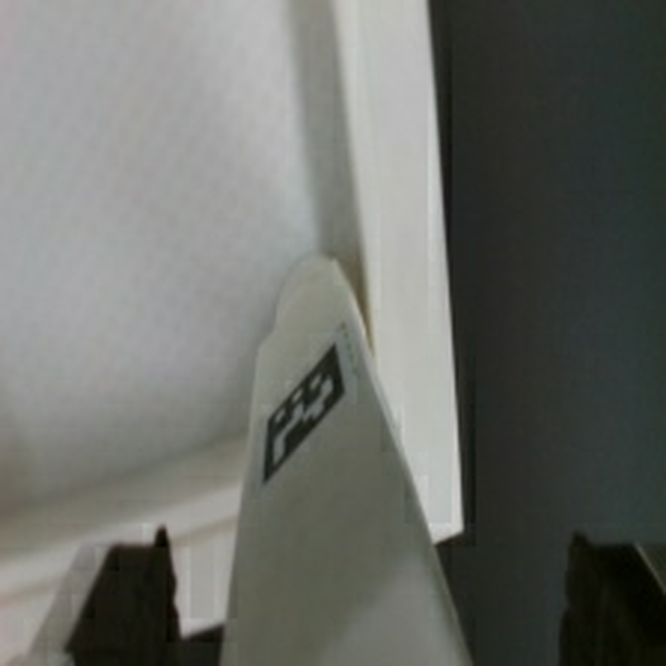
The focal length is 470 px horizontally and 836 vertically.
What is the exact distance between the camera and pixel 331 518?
2.93 inches

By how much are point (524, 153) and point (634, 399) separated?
0.082 meters

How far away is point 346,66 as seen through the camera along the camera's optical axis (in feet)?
0.481

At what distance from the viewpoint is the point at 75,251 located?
6.72 inches

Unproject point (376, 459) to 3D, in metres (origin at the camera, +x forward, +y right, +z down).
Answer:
(0.076, 0.006, 0.012)

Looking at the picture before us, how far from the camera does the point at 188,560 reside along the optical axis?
6.57 inches

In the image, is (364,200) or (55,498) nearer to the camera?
(364,200)

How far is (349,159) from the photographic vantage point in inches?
6.82

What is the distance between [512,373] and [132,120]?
0.515 feet

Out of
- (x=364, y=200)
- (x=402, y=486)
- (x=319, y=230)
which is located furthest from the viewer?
(x=319, y=230)

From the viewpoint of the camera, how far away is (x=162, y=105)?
0.543 feet

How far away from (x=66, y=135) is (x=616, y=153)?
20.6cm

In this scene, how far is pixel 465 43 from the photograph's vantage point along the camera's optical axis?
0.174 metres

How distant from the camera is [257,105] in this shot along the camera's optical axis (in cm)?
16.8

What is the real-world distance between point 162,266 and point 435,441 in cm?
10.6

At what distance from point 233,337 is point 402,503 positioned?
125 millimetres

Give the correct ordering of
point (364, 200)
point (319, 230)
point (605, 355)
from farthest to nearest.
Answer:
point (605, 355)
point (319, 230)
point (364, 200)

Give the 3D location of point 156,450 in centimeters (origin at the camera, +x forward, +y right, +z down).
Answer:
(18.4, -7.1, 2.7)

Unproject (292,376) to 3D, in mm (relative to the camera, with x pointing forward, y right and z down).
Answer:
(123, -12, 7)

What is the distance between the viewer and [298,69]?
168 millimetres

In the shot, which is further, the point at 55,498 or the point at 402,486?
the point at 55,498

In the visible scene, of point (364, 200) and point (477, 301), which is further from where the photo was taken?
point (477, 301)

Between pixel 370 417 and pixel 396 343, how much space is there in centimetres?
7.6
